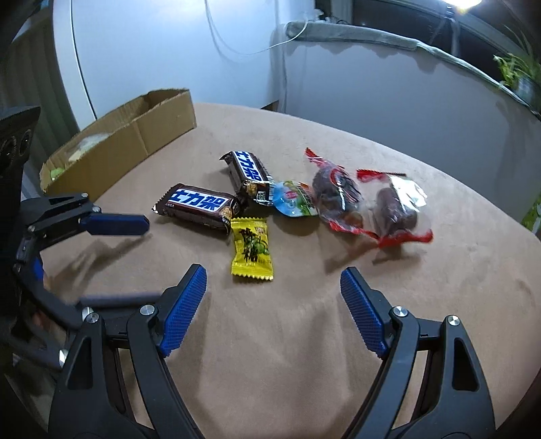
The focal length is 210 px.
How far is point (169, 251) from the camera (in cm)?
14.7
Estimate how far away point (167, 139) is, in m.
0.259
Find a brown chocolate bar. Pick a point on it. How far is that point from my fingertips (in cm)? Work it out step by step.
Where the fingertips would meet: at (273, 271), depth: about 12.9 cm
Brown chocolate bar: at (213, 209), depth: about 15.1 cm
Ahead = object depth - fingertip depth = 15.1 - 12.9 = 2.2 cm
Right of the fingertips: about -4.5 cm
Down from the fingertips: about -4.0 cm
Straight-line distance = sqrt(ahead^2 + right^2 + down^2) = sqrt(2.2^2 + (-4.5)^2 + (-4.0)^2) = 6.4 cm
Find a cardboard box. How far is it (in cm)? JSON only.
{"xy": [153, 119], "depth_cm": 22.1}
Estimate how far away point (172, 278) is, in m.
0.131
